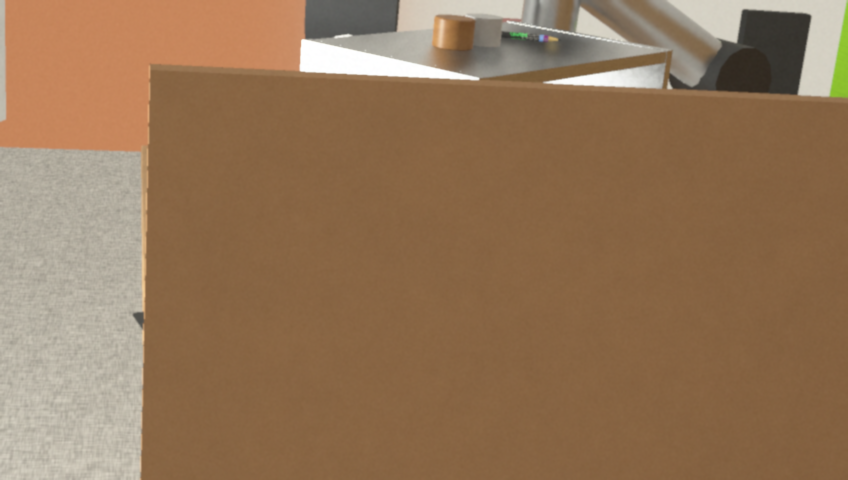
Based on this photo, what's the distance between the cylinder near (x=487, y=29) and point (x=101, y=180)?
=> 4.29 metres
What distance separates the cylinder near (x=487, y=29) from the camera?
=> 1.33 metres
how far point (x=667, y=36) from point (x=653, y=21)
=> 0.03 metres
